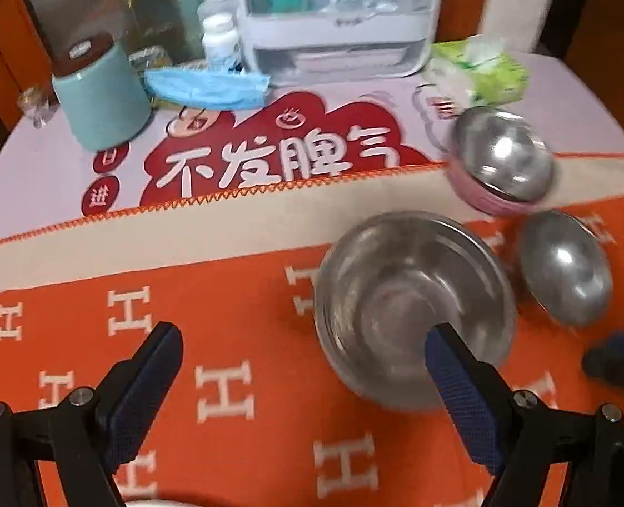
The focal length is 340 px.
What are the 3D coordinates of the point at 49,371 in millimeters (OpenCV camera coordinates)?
(-253, 120, 246)

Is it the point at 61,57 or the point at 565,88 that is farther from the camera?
the point at 565,88

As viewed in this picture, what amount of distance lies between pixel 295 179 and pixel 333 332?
180mm

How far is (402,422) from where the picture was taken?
0.235m

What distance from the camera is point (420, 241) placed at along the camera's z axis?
0.268m

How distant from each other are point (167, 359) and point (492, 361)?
8.38 inches

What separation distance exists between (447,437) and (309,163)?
0.297m

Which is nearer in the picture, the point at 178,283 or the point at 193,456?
the point at 193,456

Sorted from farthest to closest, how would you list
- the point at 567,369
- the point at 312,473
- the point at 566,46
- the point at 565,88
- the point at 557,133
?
1. the point at 566,46
2. the point at 565,88
3. the point at 557,133
4. the point at 567,369
5. the point at 312,473

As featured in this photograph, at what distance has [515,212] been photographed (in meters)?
0.273

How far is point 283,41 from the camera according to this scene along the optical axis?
34.5 cm

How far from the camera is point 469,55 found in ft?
1.187

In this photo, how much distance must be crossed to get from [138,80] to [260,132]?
0.601 ft

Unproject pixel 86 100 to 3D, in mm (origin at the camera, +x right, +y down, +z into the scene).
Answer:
(-264, -176, 308)

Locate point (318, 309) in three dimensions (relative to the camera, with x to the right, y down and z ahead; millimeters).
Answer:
(4, 38, 230)

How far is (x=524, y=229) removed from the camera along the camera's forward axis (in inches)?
9.74

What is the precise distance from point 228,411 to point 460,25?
673mm

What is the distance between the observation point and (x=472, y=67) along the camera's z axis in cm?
36.5

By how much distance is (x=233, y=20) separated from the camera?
0.362 m

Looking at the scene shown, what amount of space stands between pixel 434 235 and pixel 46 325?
14.98 inches

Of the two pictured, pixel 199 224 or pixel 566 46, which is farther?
pixel 566 46

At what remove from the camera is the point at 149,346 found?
0.094m

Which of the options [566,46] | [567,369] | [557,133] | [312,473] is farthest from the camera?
[566,46]
